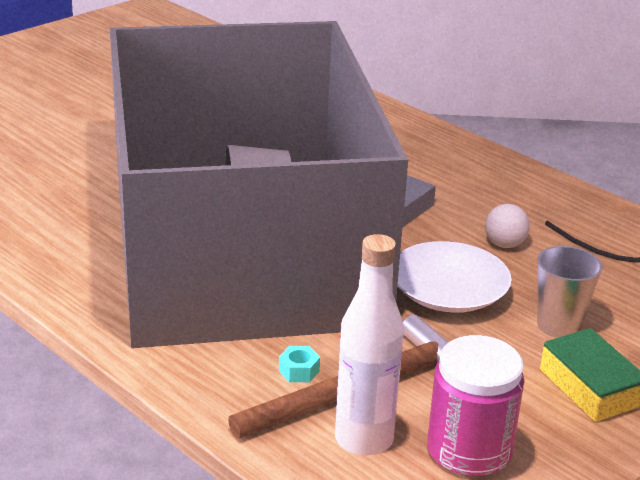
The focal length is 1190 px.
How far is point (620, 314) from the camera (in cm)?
141.4
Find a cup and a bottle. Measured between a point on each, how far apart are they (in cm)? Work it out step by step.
Cup: pixel (565, 294), depth ≈ 132.8 cm
Bottle: pixel (370, 355), depth ≈ 112.1 cm
Gap in the image plane ≈ 23.2 cm
Depth gap = 132.8 − 112.1 = 20.7 cm
Distance = √(gap in the image plane² + depth gap²) = √(23.2² + 20.7²) = 31.1 cm
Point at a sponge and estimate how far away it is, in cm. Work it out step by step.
Location: (592, 374)
Edges: (556, 338), (631, 409)
Apparent size = √((631 − 556)² + (409 − 338)²) = 103 px
Physical size ≈ 10.9 cm
Distance = focal length × physical size ÷ apparent size = 1190 × 10.9 ÷ 103 = 125.9 cm
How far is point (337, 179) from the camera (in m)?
1.254
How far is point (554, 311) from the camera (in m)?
1.348
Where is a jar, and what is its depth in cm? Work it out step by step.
Location: (475, 405)
Edges: (432, 399), (519, 411)
Apparent size = √((519 − 432)² + (411 − 399)²) = 88 px
Physical size ≈ 8.3 cm
Distance = focal length × physical size ÷ apparent size = 1190 × 8.3 ÷ 88 = 112.2 cm
